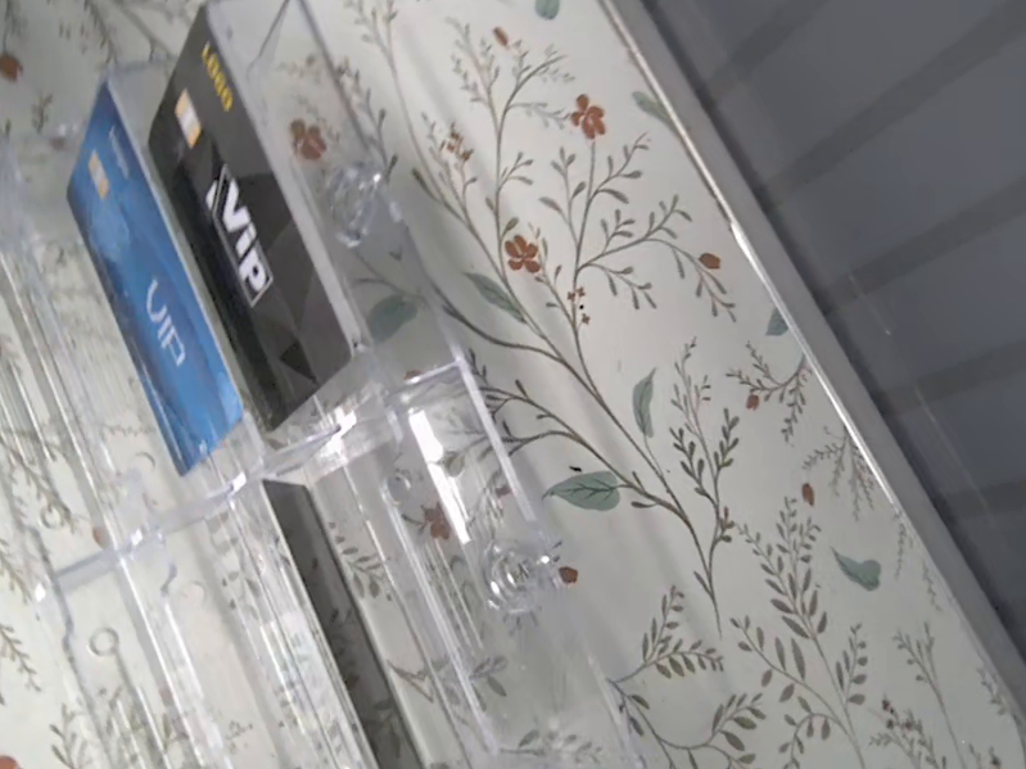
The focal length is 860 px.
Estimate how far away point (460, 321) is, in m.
0.323
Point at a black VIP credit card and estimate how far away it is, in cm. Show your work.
Pixel: (208, 145)
Edge pixels: (177, 61), (314, 394)
Size in pixels = √((314 − 177)² + (394 − 61)²) = 360 px
Actual size ≈ 8.6 cm
Distance = focal length × actual size / size in pixels = 860 × 8.6 / 360 = 20.5 cm
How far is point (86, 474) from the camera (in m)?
0.255
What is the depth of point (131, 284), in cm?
23.1
